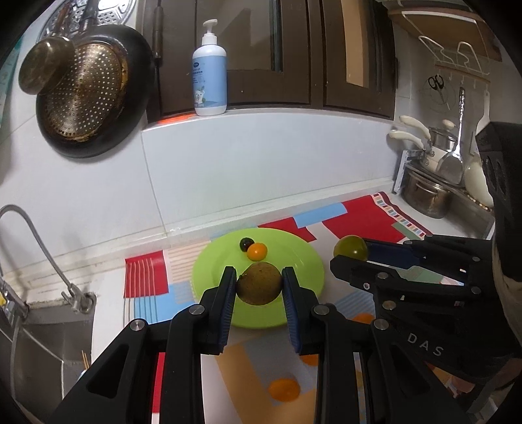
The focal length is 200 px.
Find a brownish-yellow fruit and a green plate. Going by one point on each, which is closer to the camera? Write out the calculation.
Brownish-yellow fruit: at (260, 284), depth ≈ 10.6 cm
Green plate: at (287, 249), depth ≈ 37.0 cm
Compare the depths: 10.6 < 37.0
Answer: brownish-yellow fruit
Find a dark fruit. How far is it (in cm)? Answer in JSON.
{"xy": [247, 242], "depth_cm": 36.7}
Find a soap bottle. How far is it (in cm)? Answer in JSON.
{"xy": [209, 59], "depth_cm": 23.8}
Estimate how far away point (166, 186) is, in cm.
32.5
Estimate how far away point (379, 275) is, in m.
0.102
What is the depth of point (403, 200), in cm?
55.4
